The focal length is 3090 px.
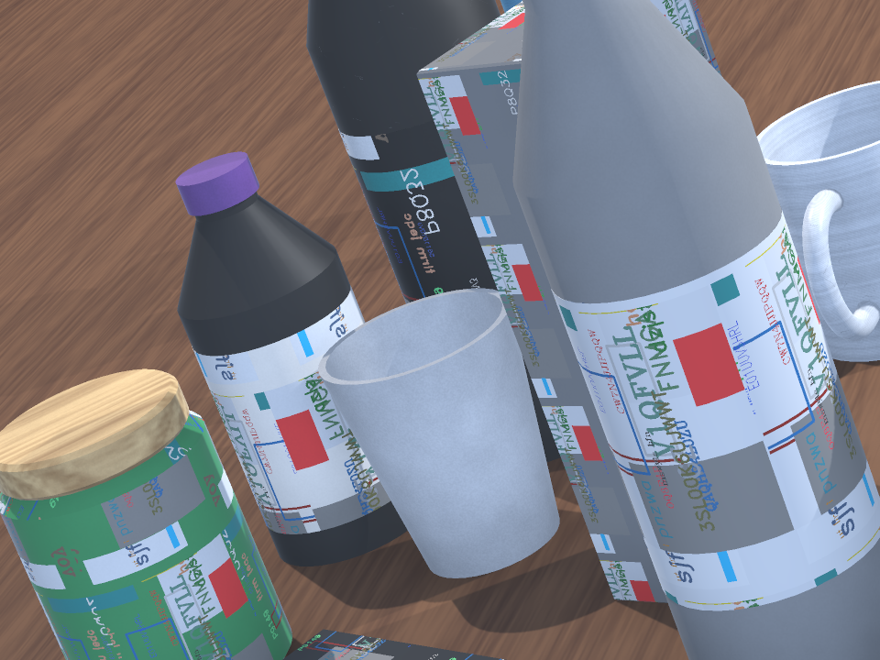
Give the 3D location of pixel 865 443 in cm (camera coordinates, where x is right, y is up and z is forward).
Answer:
(15.9, -4.2, 115.2)

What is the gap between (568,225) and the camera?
93.5 centimetres

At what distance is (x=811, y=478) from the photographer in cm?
96.1

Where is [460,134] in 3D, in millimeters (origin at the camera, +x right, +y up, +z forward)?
(7, 66, 1037)

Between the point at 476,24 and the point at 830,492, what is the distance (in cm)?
30.4

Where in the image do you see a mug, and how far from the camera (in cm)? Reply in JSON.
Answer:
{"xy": [834, 210], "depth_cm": 118.5}

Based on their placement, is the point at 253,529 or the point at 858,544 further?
the point at 253,529

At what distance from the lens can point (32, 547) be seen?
1.113m

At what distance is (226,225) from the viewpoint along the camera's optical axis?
1195 millimetres

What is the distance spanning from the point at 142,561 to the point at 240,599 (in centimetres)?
4.4

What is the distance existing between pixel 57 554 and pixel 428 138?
22.2 cm

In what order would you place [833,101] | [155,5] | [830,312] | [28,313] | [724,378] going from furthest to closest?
[155,5] → [28,313] → [833,101] → [830,312] → [724,378]

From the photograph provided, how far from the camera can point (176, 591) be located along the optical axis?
1.110 meters

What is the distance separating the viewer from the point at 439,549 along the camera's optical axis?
3.823 ft

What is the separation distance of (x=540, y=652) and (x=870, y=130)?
0.295 metres

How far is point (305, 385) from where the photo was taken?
1.198m

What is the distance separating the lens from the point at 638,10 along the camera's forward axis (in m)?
0.930

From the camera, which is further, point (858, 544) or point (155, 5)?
point (155, 5)

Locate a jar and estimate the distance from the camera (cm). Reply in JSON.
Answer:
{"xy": [135, 527], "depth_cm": 110.0}
